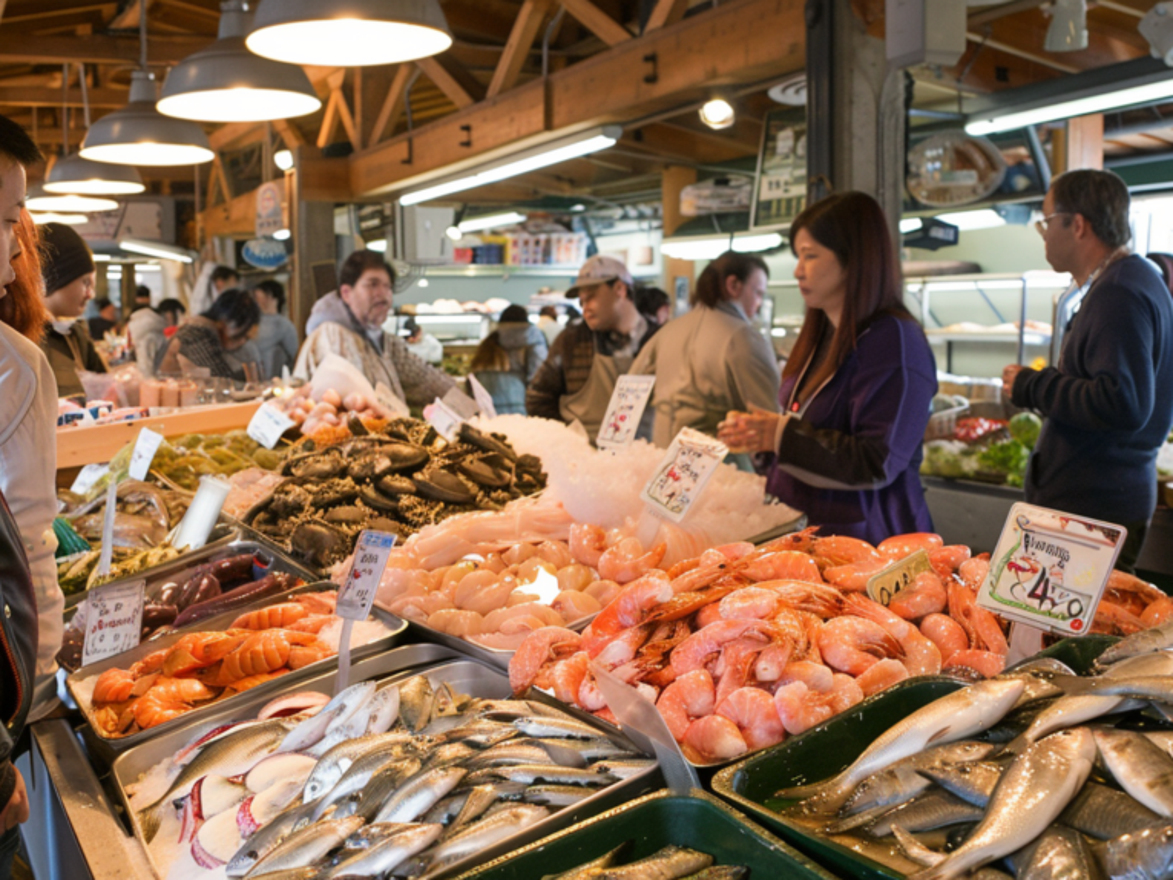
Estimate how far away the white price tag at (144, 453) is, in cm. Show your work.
Edge pixels: (153, 431), (132, 478)
Physical size ≈ 18.3 cm
Apparent size = √((153 - 132)² + (478 - 431)²) = 51 px
Focal length ≈ 990 px
Depth = focal length · physical size / apparent size = 990 · 18.3 / 51 = 355.2 cm
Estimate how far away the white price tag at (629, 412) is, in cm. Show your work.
Edge pixels: (638, 374), (610, 449)
Physical size ≈ 27.2 cm
Apparent size = √((638 - 610)² + (449 - 374)²) = 80 px
Depth = focal length · physical size / apparent size = 990 · 27.2 / 80 = 336.6 cm
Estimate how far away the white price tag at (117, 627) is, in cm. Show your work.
Edge pixels: (144, 579), (82, 665)
Physical size ≈ 25.3 cm
Apparent size = √((144 - 82)² + (665 - 579)²) = 106 px
Depth = focal length · physical size / apparent size = 990 · 25.3 / 106 = 236.3 cm
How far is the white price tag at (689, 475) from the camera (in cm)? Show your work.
Edge pixels: (708, 436), (654, 514)
Physical size ≈ 24.6 cm
Apparent size = √((708 - 654)² + (514 - 436)²) = 95 px
Depth = focal length · physical size / apparent size = 990 · 24.6 / 95 = 256.4 cm
